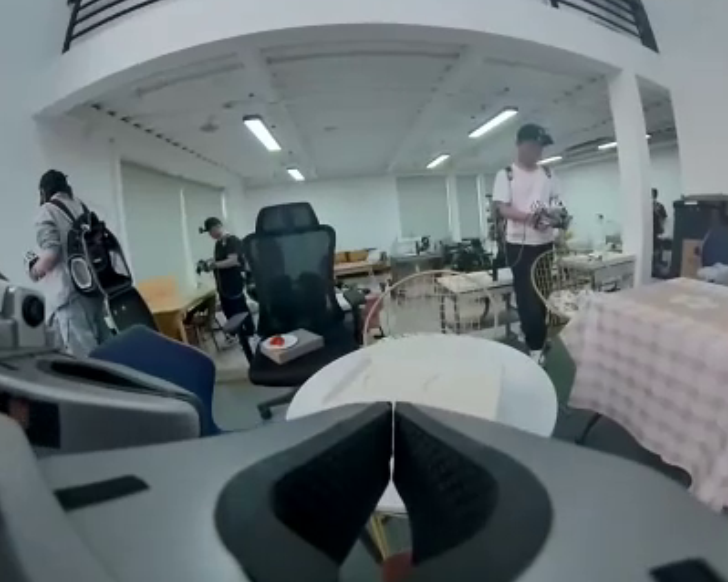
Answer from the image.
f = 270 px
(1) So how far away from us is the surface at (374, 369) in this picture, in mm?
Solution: About 469mm.
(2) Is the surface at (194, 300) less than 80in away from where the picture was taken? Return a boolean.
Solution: False
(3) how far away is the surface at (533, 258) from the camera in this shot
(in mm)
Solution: About 1590mm.
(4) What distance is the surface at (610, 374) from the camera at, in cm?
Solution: About 66.9cm.
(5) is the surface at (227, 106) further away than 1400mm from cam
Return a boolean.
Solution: True
